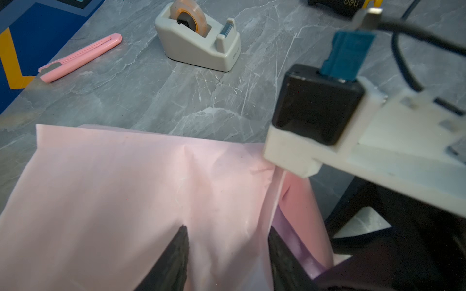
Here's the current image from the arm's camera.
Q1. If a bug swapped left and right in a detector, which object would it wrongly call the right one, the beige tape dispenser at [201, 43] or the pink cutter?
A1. the pink cutter

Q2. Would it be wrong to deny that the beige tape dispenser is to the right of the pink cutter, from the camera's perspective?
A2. yes

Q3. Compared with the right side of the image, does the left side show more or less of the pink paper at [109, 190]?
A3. more

